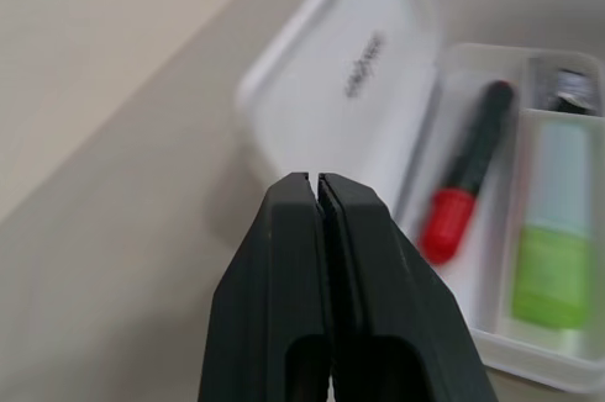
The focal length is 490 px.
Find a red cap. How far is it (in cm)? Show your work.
Position in the image: (452, 205)
Edge pixels: (427, 220), (463, 232)
Apparent span = sqrt((463 - 427)^2 + (232 - 220)^2) = 38 px
Physical span ≈ 1.5 cm
Depth = focal length * physical span / apparent span = 490 * 1.5 / 38 = 19.3 cm
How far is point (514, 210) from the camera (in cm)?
20.9
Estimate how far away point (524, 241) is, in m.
0.188
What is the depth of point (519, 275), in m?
0.181
